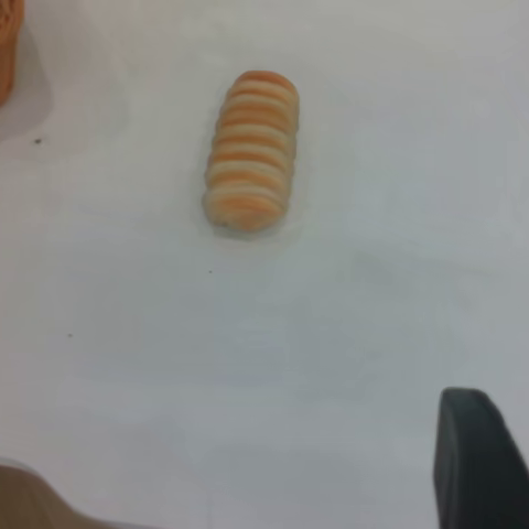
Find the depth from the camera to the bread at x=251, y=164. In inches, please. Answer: That's 19.1 inches.
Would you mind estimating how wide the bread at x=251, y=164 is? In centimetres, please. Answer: My estimate is 6.1 centimetres.
